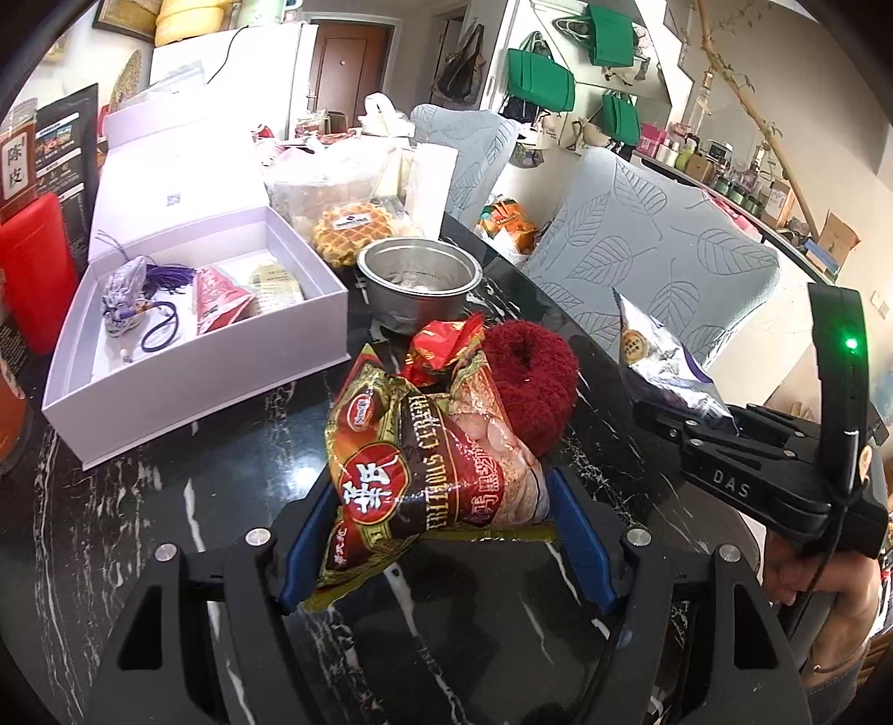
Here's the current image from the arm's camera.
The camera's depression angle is 41 degrees.
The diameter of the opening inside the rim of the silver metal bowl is 9.0 cm.
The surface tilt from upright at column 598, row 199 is 20 degrees.
